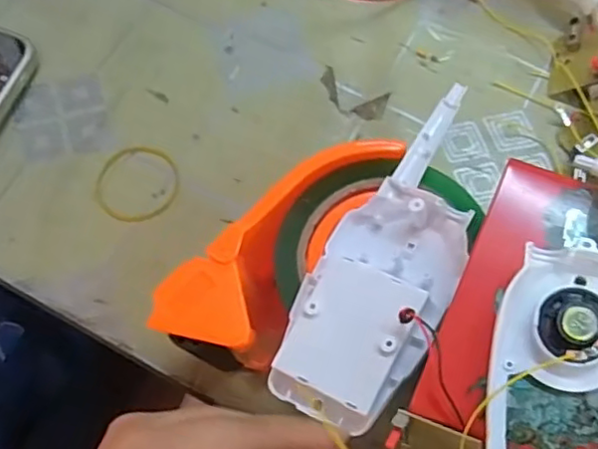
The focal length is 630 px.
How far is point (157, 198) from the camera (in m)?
0.368
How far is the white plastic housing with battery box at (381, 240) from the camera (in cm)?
27.7
